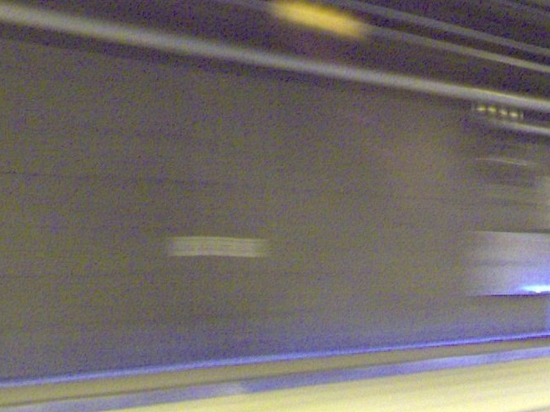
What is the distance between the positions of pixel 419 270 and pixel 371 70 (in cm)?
265

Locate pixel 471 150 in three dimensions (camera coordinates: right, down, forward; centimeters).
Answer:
(283, -78, 1168)

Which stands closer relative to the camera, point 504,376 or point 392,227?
point 504,376

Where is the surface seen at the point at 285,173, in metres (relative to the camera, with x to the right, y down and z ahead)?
(0.16, -0.38, 10.12)

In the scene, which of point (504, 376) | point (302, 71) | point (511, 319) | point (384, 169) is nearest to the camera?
point (504, 376)

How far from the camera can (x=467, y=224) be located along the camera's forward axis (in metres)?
11.5

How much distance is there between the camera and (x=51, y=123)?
8813 millimetres

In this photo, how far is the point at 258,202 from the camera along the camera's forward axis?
32.5ft

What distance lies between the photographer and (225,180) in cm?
971

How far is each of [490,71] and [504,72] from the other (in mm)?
211

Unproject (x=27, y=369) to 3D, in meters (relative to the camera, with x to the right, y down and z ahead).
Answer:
(-2.32, 1.53, 8.51)

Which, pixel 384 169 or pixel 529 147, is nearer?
pixel 384 169

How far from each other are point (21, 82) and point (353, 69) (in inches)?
148

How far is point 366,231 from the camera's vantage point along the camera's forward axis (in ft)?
35.0

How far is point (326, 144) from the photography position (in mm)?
10458

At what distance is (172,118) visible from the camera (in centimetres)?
945

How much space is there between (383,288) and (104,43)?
4.40 m

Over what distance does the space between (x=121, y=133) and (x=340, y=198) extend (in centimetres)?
281

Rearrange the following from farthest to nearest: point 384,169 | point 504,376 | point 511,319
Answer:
point 511,319
point 384,169
point 504,376

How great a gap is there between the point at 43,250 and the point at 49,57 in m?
1.86

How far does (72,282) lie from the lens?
347 inches

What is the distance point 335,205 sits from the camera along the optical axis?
10470 millimetres

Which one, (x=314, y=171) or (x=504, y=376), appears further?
(x=314, y=171)
